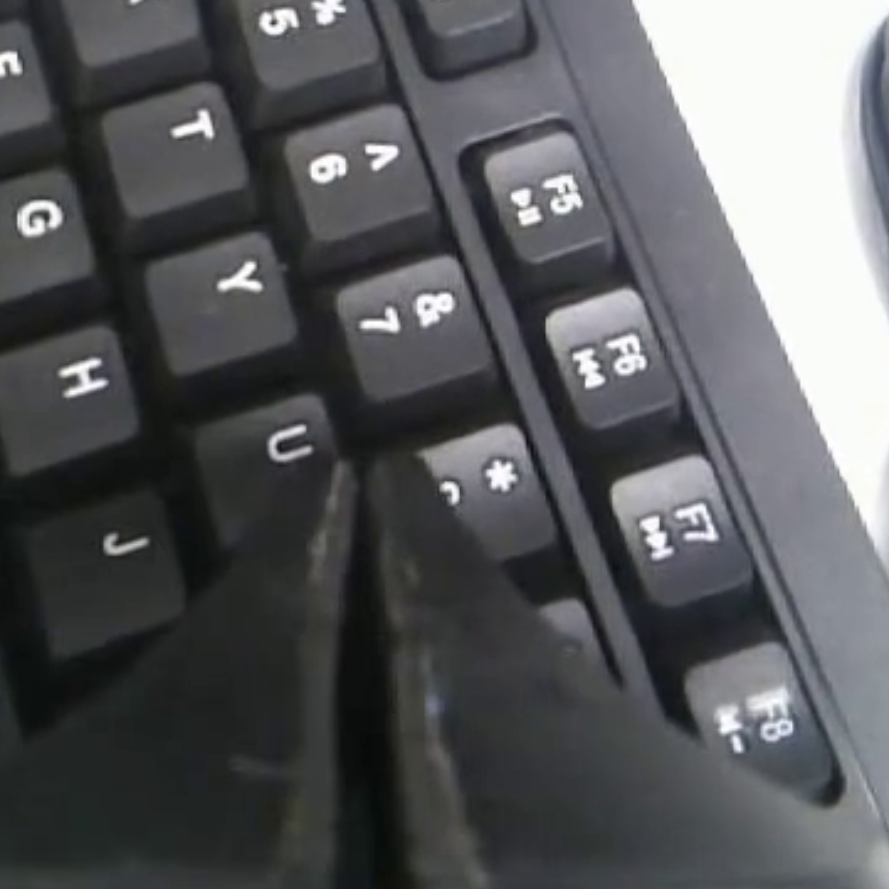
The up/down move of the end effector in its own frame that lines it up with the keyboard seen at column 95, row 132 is 0.041 m up.
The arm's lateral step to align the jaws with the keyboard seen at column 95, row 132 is 0.029 m left.
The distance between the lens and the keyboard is 0.136 m.
